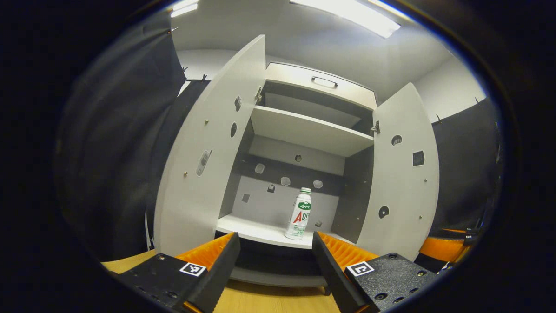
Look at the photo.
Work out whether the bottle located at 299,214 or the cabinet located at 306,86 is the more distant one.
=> The cabinet
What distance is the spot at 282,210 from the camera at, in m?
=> About 0.639 metres
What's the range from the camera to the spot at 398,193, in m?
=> About 0.288 metres
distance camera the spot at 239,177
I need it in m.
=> About 0.617 metres
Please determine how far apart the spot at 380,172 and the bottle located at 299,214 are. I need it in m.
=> About 0.305 metres
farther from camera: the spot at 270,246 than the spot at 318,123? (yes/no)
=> Yes
